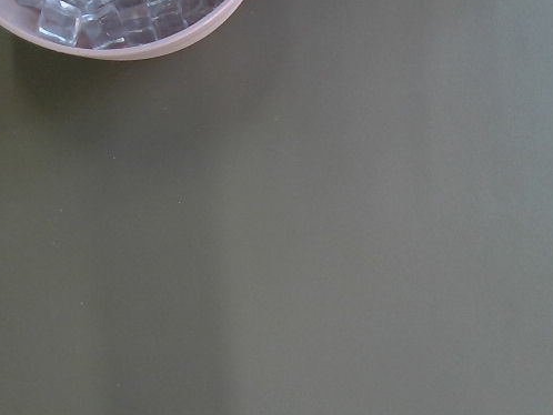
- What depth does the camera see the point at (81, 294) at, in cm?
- It's 37.6 centimeters away.
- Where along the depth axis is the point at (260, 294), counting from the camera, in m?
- Maybe 0.373 meters.
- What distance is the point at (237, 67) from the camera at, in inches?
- Looks like 14.6 inches.
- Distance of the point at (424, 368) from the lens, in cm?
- 37.1 centimeters from the camera.
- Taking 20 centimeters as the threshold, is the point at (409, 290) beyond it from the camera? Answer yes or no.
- Yes.
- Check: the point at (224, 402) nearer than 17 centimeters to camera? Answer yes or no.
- No.
